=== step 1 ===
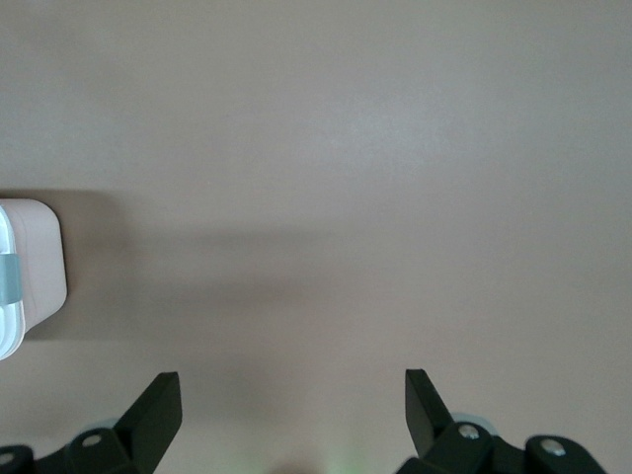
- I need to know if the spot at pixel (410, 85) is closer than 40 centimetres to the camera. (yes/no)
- no
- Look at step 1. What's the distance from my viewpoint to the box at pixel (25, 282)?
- The depth of the box at pixel (25, 282) is 52.3 centimetres.
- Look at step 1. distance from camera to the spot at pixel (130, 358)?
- Measured from the camera, the spot at pixel (130, 358) is 66.4 centimetres away.
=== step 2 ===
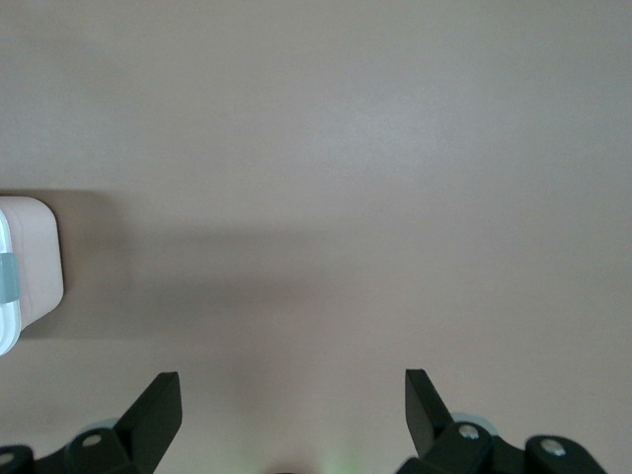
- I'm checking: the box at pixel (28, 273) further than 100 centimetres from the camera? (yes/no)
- no
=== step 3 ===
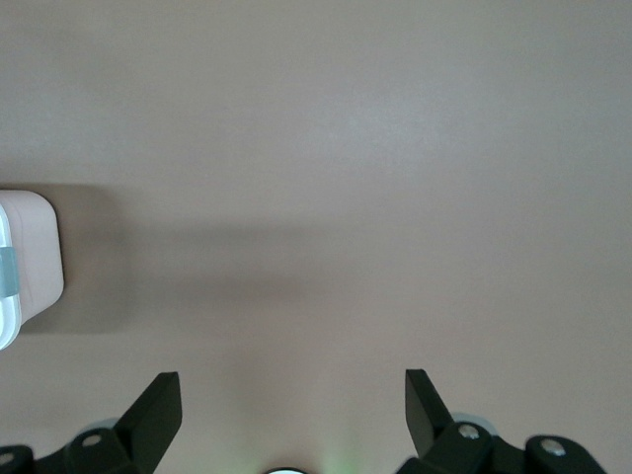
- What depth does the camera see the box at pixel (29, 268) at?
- In camera coordinates, the box at pixel (29, 268) has a depth of 54.0 centimetres.
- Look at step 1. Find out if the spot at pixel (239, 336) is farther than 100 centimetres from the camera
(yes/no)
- no
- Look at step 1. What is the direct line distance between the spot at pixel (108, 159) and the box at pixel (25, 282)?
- The distance of the spot at pixel (108, 159) from the box at pixel (25, 282) is about 21.7 centimetres.
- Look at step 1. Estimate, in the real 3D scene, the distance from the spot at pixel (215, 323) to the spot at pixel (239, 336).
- The estimated distance from the spot at pixel (239, 336) to the spot at pixel (215, 323) is 4.6 centimetres.
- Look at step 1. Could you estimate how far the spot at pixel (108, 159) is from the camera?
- The distance between the camera and the spot at pixel (108, 159) comes out to 60.7 centimetres.
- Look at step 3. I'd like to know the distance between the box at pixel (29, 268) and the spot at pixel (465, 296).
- distance from the box at pixel (29, 268) to the spot at pixel (465, 296) is roughly 66.7 centimetres
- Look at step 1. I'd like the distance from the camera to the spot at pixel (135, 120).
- The photo places the spot at pixel (135, 120) at a depth of 59.6 centimetres.
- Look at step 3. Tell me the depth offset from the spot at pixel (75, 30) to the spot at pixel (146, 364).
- Relative to the camera, the spot at pixel (146, 364) is deeper than the spot at pixel (75, 30) by 9.7 centimetres.
